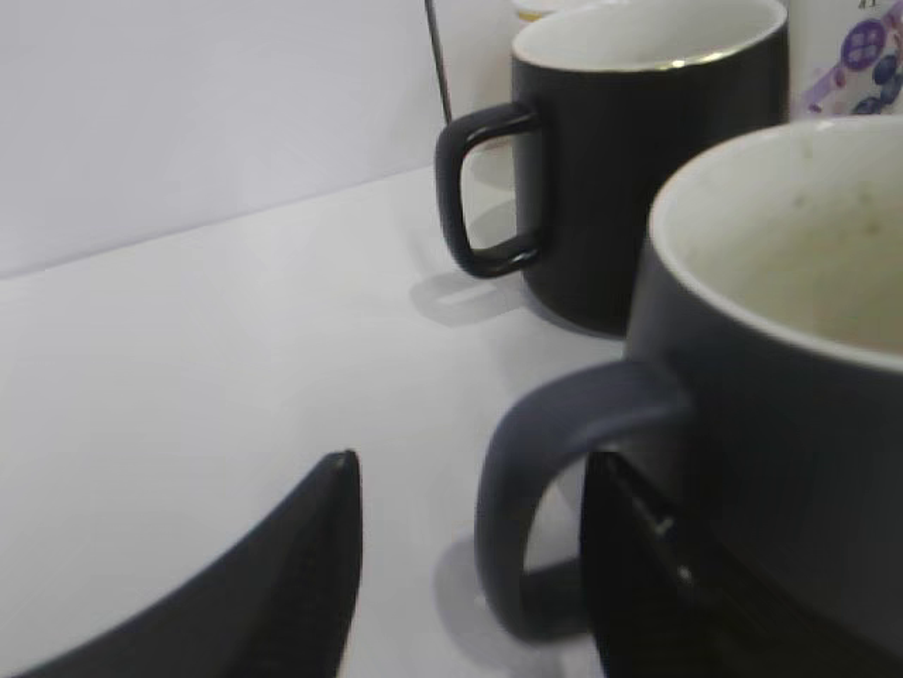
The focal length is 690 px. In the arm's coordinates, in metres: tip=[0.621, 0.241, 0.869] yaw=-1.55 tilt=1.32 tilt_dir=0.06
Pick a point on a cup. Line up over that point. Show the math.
Cup: pixel (628, 85)
Where the gripper would land: (470, 526)
Offset right in the image ≈ 0.048 m
Offset up in the image ≈ 0.105 m
Image right, in the arm's axes = (cos(yaw), sin(yaw)) = (cos(-1.55), sin(-1.55)) = (0.021, -1.000)
Image up, in the arm's axes = (-sin(yaw), cos(yaw)) = (1.000, 0.021)
Move = offset right × image right + offset up × image up = 0.048 × (0.021, -1.000) + 0.105 × (1.000, 0.021) = (0.106, -0.046) m
Goal = tip + move = (0.621, 0.241) + (0.106, -0.046) = (0.727, 0.195) m
Distance to move = √(0.106² + (-0.046)²) = 0.116 m
Already lined up (within 0.02 m)? 0.116 ≥ 0.02, so no
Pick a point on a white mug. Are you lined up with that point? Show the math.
White mug: pixel (844, 41)
Where the gripper would land: (470, 526)
Offset right in the image ≈ 0.151 m
Offset up in the image ≈ 0.206 m
Image right, in the arm's axes = (cos(yaw), sin(yaw)) = (cos(-1.55), sin(-1.55)) = (0.021, -1.000)
Image up, in the arm's axes = (-sin(yaw), cos(yaw)) = (1.000, 0.021)
Move = offset right × image right + offset up × image up = 0.151 × (0.021, -1.000) + 0.206 × (1.000, 0.021) = (0.209, -0.147) m
Goal = tip + move = (0.621, 0.241) + (0.209, -0.147) = (0.830, 0.094) m
Distance to move = √(0.209² + (-0.147)²) = 0.256 m
Lined up (within 0.02 m)? 0.256 ≥ 0.02, so no
